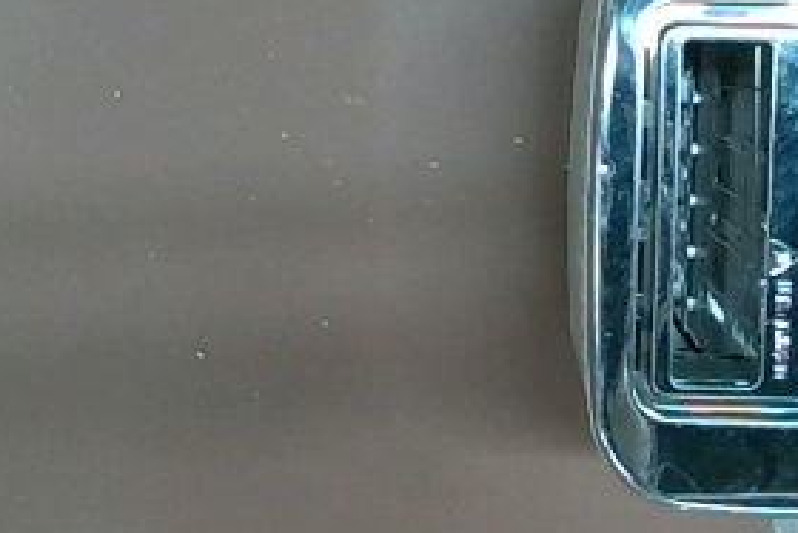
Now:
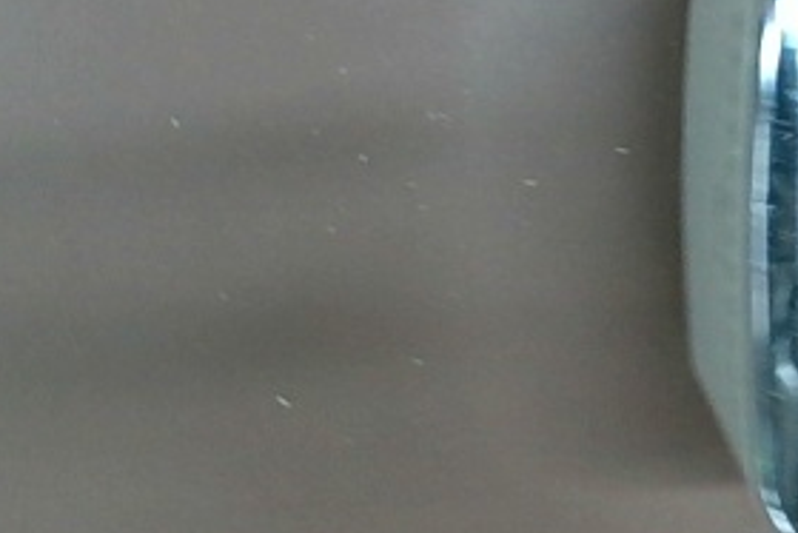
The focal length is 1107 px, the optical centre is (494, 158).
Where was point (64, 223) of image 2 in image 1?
[11, 181]
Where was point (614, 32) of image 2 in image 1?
[515, 33]
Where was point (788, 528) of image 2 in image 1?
[616, 456]
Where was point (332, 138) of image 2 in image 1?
[258, 115]
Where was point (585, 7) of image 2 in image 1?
[491, 8]
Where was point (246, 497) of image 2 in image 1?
[162, 442]
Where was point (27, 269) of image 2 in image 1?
out of view
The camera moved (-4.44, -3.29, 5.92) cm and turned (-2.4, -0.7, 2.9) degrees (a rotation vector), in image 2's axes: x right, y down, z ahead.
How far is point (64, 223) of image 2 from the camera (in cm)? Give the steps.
Same point in image 1: (11, 181)
Lens distortion: small
Without the rotation = (11, 181) rotated by (2.4, 0.7, -2.9) degrees = (28, 159)
Disparity in y = 159 - 223 = -64 px
Pixels from centre = 159 - 158 = 1 px
Depth = (focal length * move down - pixels from centre * move ahead) / disparity = (1107 * (-3.29) - 1 * 5.92) / (-64) = (-3642.03 - 5.92) / (-64) = -3647.95 / (-64) = 57.0 cm
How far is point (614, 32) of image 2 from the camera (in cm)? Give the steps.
Same point in image 1: (515, 33)
Lens distortion: small
Without the rotation = (515, 33) rotated by (2.4, 0.7, -2.9) degrees = (521, -15)
Disparity in x = 521 - 614 = -93 px
Pixels from centre = 521 - 494 = 27 px
Depth = (focal length * move right - pixels from centre * move ahead) / disparity = (1107 * (-4.44) - 27 * 5.92) / (-93) = (-4915.08 - 159.84) / (-93) = -5074.92 / (-93) = 54.6 cm
